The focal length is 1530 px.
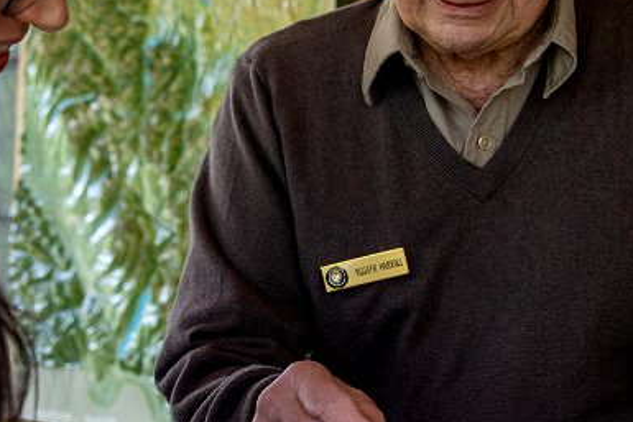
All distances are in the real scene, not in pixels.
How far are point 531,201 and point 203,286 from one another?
0.41 meters

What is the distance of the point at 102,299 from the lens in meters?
4.57

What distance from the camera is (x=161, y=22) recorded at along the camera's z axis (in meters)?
4.36

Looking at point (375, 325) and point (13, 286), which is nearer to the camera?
point (375, 325)

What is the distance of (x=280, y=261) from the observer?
75.5 inches

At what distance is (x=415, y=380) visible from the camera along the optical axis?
1.88 meters

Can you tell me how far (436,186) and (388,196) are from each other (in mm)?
59

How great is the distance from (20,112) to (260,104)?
3.19 metres

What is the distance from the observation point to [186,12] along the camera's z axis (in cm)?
426

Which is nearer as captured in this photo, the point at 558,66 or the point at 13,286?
the point at 558,66

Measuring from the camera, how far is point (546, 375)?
185 centimetres

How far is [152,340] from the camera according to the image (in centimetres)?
436

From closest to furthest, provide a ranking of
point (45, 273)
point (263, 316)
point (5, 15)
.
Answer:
1. point (5, 15)
2. point (263, 316)
3. point (45, 273)

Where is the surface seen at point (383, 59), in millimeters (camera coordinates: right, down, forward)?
(85, -193, 1960)

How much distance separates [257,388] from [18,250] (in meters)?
3.50

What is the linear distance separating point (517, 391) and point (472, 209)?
22 centimetres

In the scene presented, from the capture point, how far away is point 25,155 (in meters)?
4.97

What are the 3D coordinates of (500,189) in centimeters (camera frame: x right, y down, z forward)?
(22, -3, 190)

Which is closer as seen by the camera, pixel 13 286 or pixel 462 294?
pixel 462 294

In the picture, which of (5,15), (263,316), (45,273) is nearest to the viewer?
(5,15)

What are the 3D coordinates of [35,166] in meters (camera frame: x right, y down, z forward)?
(-0.91, -0.14, 4.90)

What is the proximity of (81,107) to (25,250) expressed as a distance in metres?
0.55

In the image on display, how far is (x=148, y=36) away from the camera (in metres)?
4.41
